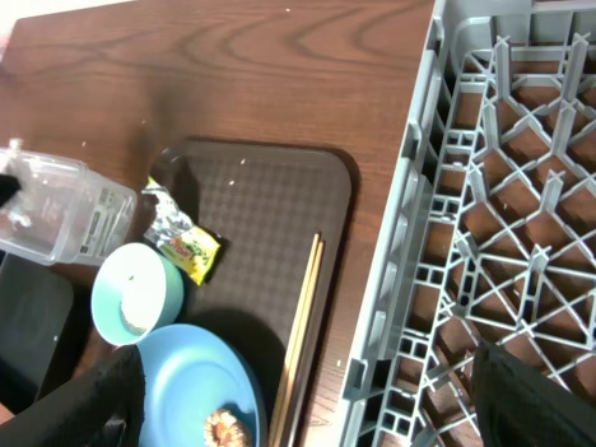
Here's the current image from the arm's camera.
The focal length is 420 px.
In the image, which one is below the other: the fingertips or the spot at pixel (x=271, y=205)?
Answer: the fingertips
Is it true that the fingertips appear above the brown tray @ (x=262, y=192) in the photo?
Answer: no
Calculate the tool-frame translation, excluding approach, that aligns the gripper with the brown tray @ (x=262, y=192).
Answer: 61 mm left; 96 mm down
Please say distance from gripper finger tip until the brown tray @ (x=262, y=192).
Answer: 409 mm
